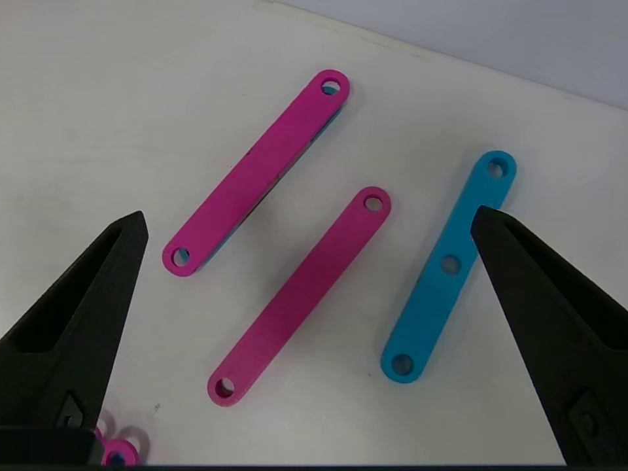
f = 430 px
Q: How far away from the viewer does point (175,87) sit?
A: 23.2 cm.
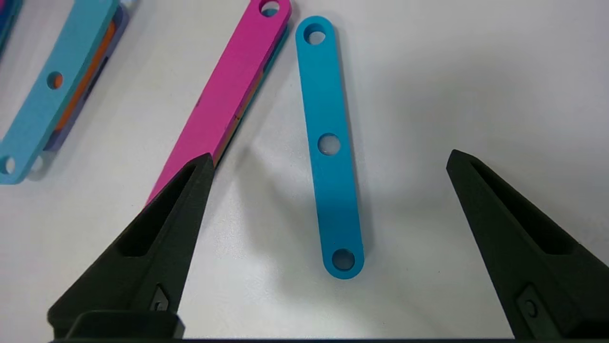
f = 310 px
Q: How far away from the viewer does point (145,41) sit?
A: 16.1 cm.
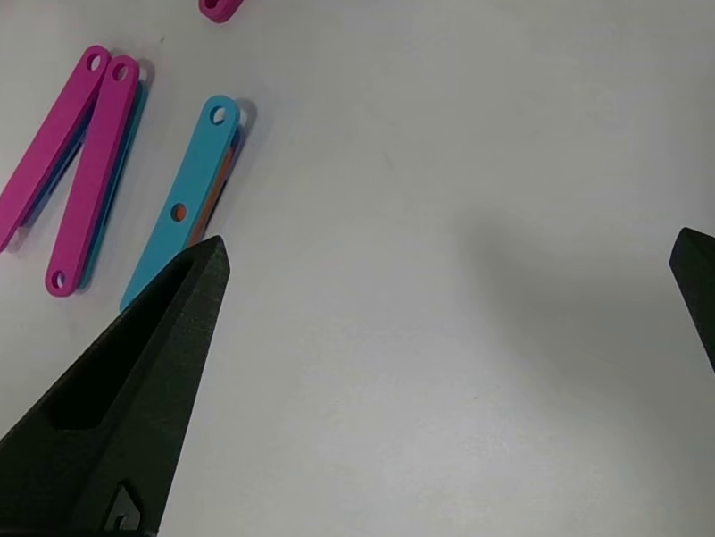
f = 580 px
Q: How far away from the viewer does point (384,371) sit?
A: 24.7 cm.
